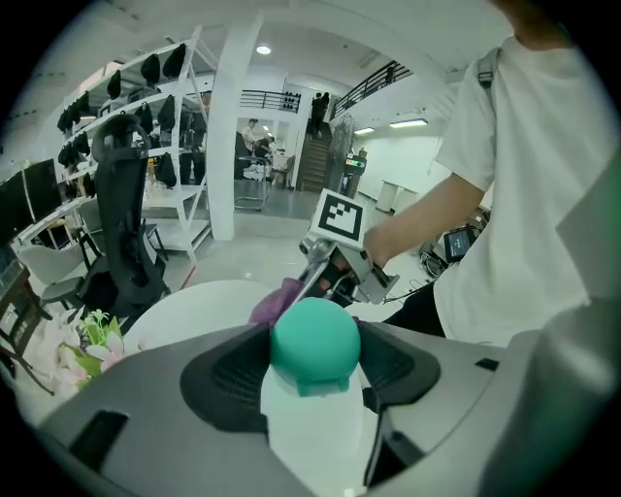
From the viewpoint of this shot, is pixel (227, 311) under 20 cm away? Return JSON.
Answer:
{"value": false}
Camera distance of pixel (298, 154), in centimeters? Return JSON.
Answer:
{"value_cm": 304}
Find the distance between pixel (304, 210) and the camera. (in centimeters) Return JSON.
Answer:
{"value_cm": 222}
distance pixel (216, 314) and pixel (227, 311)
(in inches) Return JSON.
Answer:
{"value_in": 1}
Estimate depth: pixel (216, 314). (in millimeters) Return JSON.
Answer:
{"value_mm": 282}
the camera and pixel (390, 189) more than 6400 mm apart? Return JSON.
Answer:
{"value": false}
